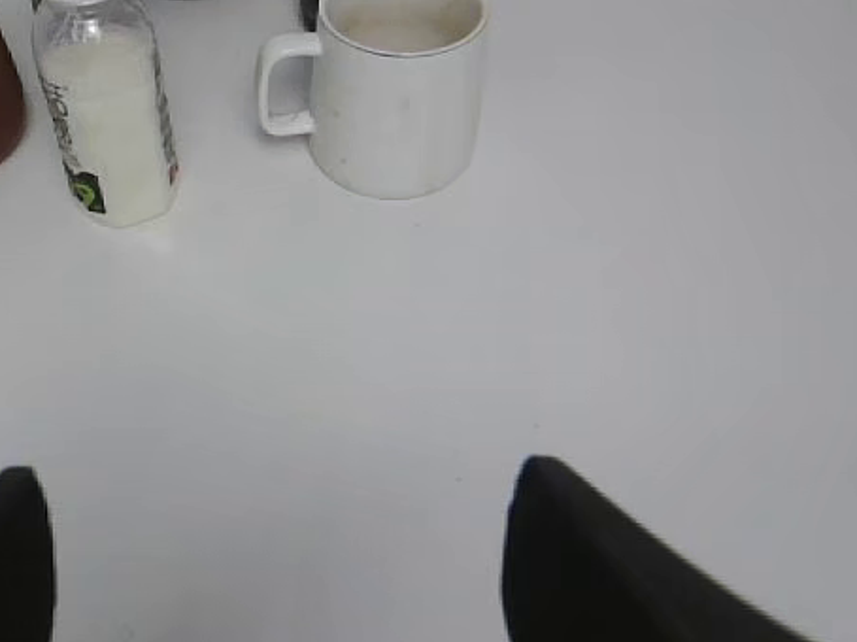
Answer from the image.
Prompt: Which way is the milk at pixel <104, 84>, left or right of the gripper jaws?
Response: left

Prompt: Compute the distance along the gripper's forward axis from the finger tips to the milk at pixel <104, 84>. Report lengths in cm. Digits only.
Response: 31.1

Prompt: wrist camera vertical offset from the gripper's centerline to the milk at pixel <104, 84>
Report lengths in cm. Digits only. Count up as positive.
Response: +1.0

